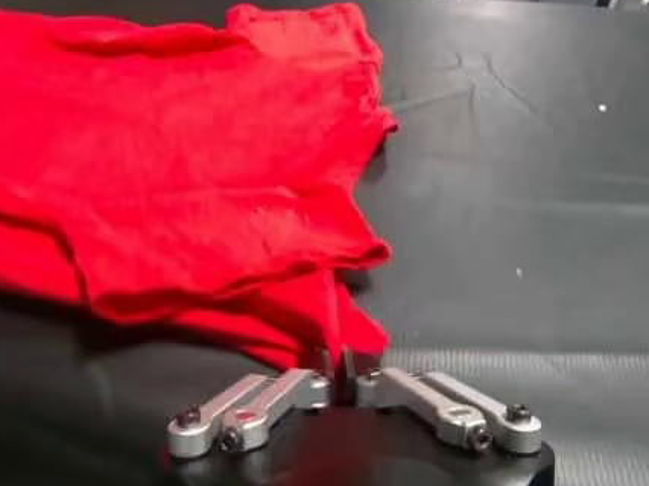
From this vantage point, how far off is pixel [46, 50]? Use centimetres.
Answer: 43.7 cm.
Is there a red cloth in view? Write 1 for yes and 0 for no.
Answer: 1
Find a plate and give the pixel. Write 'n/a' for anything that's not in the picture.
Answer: n/a
What depth would a depth sensor at the camera report for pixel [129, 0]? Use centimetres.
Answer: 57.3 cm.
